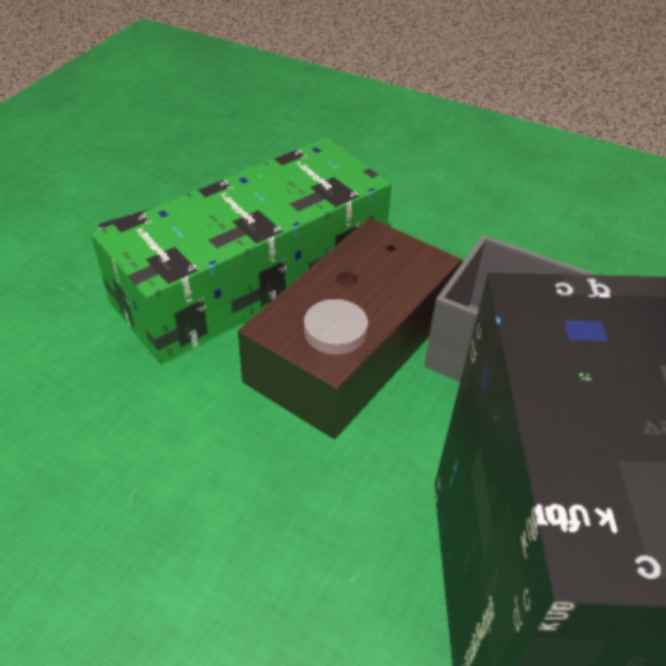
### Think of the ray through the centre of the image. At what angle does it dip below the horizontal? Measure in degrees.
46

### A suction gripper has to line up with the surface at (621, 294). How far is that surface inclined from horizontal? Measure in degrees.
0

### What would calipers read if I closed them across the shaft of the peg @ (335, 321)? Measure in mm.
31

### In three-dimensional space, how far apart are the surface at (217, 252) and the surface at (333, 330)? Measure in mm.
82

